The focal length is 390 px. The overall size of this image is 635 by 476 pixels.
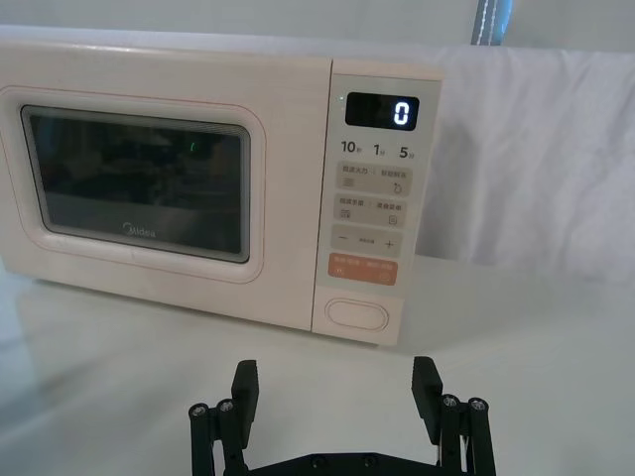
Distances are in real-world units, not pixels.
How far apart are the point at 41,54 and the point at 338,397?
377 millimetres

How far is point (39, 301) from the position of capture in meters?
0.405

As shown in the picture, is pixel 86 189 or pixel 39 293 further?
pixel 39 293

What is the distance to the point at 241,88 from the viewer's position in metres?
0.304

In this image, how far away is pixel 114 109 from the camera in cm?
33.2

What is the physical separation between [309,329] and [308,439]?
0.110 m

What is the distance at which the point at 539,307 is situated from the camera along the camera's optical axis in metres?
0.474

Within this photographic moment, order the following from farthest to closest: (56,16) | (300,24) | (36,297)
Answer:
(56,16) > (300,24) > (36,297)

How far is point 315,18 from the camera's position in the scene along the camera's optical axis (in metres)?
0.797

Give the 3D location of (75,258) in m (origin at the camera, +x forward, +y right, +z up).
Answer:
(0.402, -0.249, -0.019)

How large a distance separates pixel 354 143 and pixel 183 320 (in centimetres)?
24.5

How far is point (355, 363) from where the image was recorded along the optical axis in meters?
0.358

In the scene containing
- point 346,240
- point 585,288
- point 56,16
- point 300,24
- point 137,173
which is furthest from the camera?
point 56,16

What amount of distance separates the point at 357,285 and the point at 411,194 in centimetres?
9.2

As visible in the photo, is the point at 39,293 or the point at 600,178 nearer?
the point at 39,293

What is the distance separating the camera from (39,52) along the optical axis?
323 mm

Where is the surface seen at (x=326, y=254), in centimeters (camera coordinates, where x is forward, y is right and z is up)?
(33.9, 0.9, -1.2)

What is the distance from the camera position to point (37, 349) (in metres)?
0.341

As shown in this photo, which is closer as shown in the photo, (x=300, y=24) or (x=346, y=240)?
(x=346, y=240)

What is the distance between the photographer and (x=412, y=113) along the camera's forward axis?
0.934 feet

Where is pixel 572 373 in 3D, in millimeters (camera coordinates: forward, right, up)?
(367, 243, -126)

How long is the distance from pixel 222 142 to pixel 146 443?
234 millimetres

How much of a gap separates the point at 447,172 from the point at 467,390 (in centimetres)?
38.7
